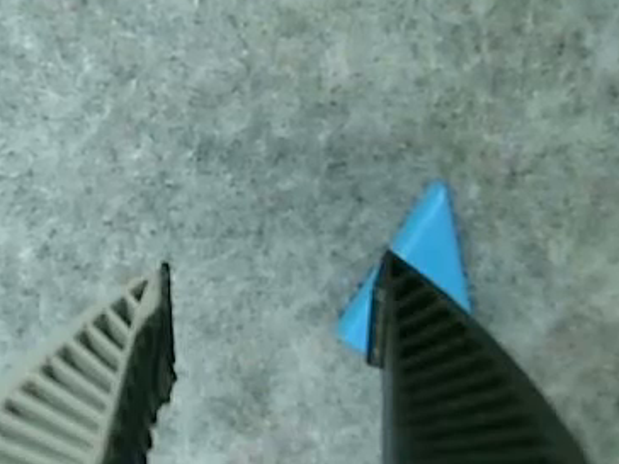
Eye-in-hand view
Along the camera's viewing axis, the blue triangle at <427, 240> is 14.1 centimetres out.
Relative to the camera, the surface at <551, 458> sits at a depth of 8.1 centimetres.
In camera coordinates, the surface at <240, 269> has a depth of 14.3 centimetres.
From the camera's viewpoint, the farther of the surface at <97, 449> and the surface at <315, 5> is the surface at <315, 5>.
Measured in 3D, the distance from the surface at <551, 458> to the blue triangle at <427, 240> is 6.4 centimetres.
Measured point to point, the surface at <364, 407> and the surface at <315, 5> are 7.6 centimetres apart.
